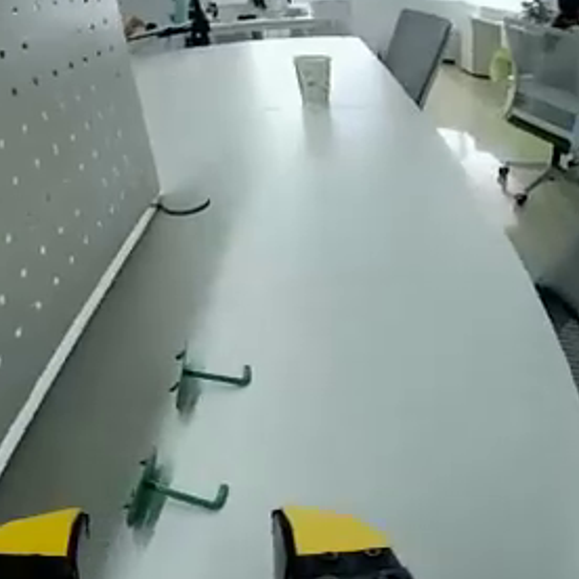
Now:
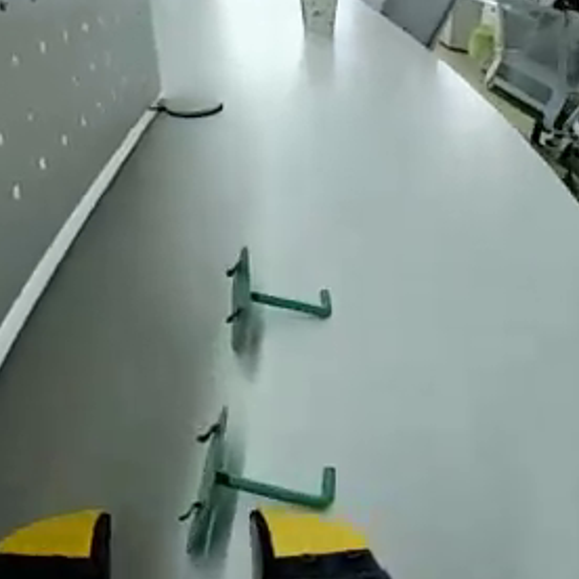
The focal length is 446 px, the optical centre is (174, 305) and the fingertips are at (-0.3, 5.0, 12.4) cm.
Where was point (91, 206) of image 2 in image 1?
[84, 322]
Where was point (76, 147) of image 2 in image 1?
[72, 263]
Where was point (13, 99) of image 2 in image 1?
[6, 221]
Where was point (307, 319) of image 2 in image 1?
[230, 388]
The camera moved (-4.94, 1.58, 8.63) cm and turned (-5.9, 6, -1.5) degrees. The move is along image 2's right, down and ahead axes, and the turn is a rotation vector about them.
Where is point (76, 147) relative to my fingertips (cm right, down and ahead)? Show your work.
Match in image 1: (72, 263)
Lens distortion: too large to triangulate
Depth ≈ 22.7 cm
Right of the camera ≈ -5.3 cm
Down from the camera ≈ -8.5 cm
From the fingertips = (right, down, depth) − fingertips = (-5.3, -8.5, 22.7) − (-0.3, 5.0, 12.4) = (-5.0, -13.5, 10.3) cm
Is that point where the fingertips would close? no
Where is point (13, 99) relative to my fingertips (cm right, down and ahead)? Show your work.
Match in image 1: (6, 221)
Lens distortion: too large to triangulate
Depth ≈ 16.3 cm
Right of the camera ≈ -6.7 cm
Down from the camera ≈ -8.6 cm
From the fingertips = (right, down, depth) − fingertips = (-6.7, -8.6, 16.3) − (-0.3, 5.0, 12.4) = (-6.4, -13.6, 3.9) cm
Is that point where the fingertips would close? no
